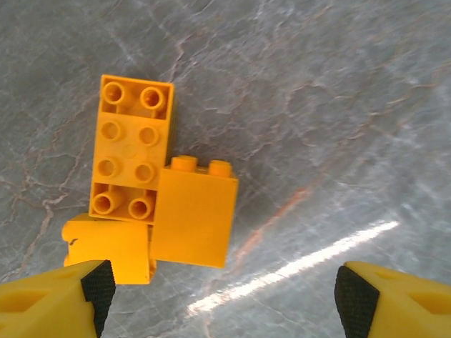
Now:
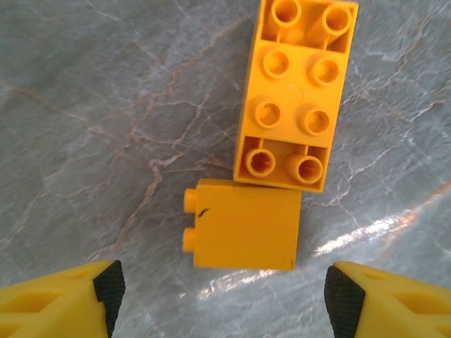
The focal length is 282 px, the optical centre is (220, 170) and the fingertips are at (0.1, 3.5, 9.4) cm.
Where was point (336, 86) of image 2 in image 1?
[161, 144]
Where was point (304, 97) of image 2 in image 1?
[136, 153]
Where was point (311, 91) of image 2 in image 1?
[142, 148]
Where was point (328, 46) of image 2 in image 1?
[156, 114]
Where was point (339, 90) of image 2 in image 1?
[163, 147]
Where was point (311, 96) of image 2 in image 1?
[142, 152]
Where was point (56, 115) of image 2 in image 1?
out of view
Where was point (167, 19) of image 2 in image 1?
[47, 92]
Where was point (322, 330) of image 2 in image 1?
[194, 331]
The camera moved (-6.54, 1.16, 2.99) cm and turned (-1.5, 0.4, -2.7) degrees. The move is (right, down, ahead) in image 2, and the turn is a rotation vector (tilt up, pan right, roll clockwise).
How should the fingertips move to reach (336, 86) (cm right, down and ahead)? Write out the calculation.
In image 1: (161, 144)
Lens distortion: small
Without the rotation = (161, 144) rotated by (1.5, -0.4, 2.7) degrees = (160, 134)
Shift in x = 160 - 336 = -176 px
Pixels from centre = 160 - 220 = -60 px
Depth = (focal length · move right - pixels from centre · move ahead) / shift = (282 · (-6.54) - (-60) · 2.99) / (-176) = (-1844.28 - (-179.4)) / (-176) = -1664.88 / (-176) = 9.5 cm
Right of the camera = (x - centre x) · depth / focal length = (336 - 220) · 9.5 / 282 = 3.9 cm
Down from the camera = (y - centre y) · depth / focal length = (86 - 170) · 9.5 / 282 = -2.8 cm
From the fingertips = (right, down, depth) - fingertips = (3.9, -2.8, 9.5) - (0.1, 3.5, 9.4) = (3.8, -6.3, 0.1) cm
Between the fingers? no
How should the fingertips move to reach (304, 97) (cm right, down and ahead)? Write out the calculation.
In image 1: (136, 153)
Lens distortion: small
Without the rotation = (136, 153) rotated by (1.5, -0.4, 2.7) degrees = (135, 142)
Shift in x = 135 - 304 = -169 px
Pixels from centre = 135 - 220 = -85 px
Depth = (focal length · move right - pixels from centre · move ahead) / shift = (282 · (-6.54) - (-85) · 2.99) / (-169) = (-1844.28 - (-254.15)) / (-169) = -1590.13 / (-169) = 9.4 cm
Right of the camera = (x - centre x) · depth / focal length = (304 - 220) · 9.4 / 282 = 2.8 cm
Down from the camera = (y - centre y) · depth / focal length = (97 - 170) · 9.4 / 282 = -2.4 cm
From the fingertips = (right, down, depth) - fingertips = (2.8, -2.4, 9.4) - (0.1, 3.5, 9.4) = (2.7, -5.9, 0.0) cm
Between the fingers? no
